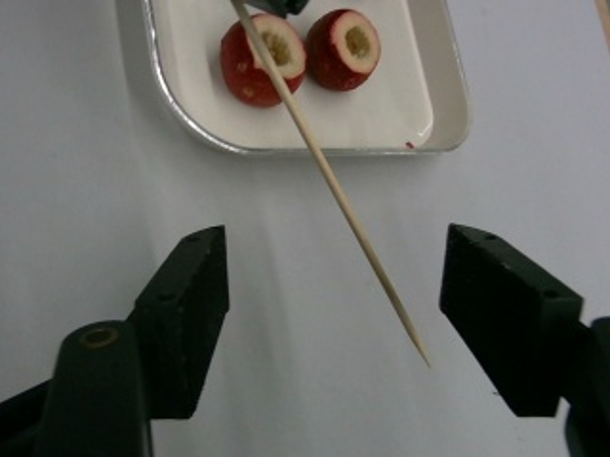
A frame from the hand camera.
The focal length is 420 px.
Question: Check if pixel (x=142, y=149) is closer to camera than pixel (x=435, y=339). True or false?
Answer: true

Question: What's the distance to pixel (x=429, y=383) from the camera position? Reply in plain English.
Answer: Pixel (x=429, y=383) sits about 180 millimetres away.

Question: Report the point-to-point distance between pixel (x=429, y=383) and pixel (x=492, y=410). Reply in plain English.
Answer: Roughly 44 millimetres in a straight line.

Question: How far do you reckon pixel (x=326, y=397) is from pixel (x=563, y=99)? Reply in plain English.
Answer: Roughly 276 millimetres.

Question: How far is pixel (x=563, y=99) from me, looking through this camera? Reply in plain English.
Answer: The camera is 297 millimetres from pixel (x=563, y=99).

